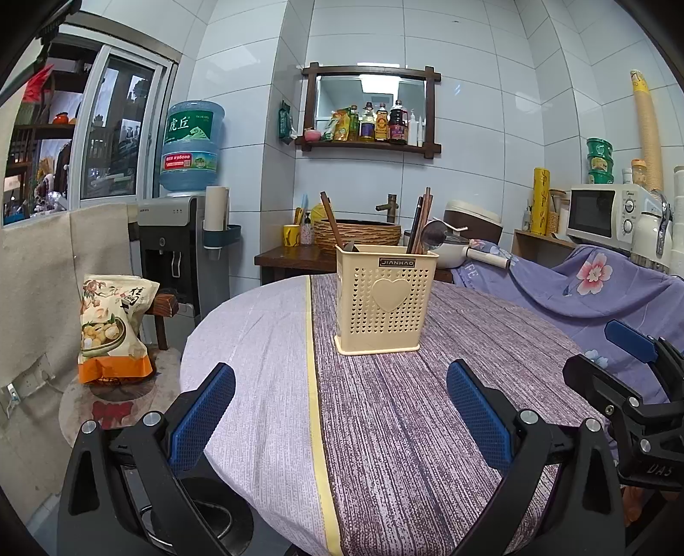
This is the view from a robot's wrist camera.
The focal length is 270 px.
### Looking at this photo, would you say the surface at (302, 506) is nearer to the camera than the surface at (225, 184)?
(A) Yes
(B) No
A

### Say the depth of the surface at (497, 119).
(A) 1120 millimeters
(B) 728 millimeters
A

### How far off is the surface at (218, 172) from whoever took this picture?
(A) 1039 millimeters
(B) 2205 millimeters
(C) 489 millimeters
A

### What's the 3D distance the surface at (511, 368) to the surface at (497, 119)?
(A) 1460 millimeters
(B) 941 millimeters
(C) 606 millimeters
A

### How much deeper does the surface at (511, 368) sit in the image than the surface at (234, 428)?
(A) 38 millimeters
(B) 67 millimeters
(C) 118 millimeters
(D) 207 millimeters
C

